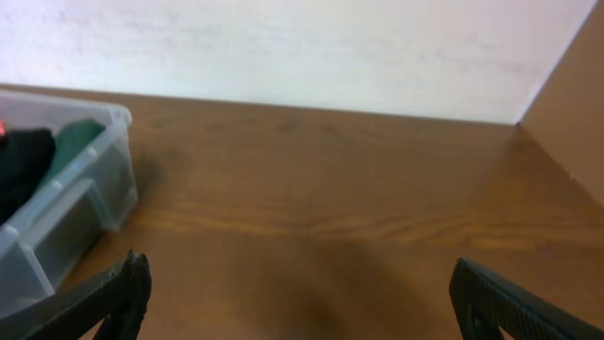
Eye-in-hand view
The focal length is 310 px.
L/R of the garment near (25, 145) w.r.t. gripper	Left.
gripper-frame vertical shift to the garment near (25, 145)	4.1 cm down.
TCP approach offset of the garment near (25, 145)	23.1 cm.
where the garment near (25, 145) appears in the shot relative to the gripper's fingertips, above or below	Above.
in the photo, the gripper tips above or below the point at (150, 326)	Above.
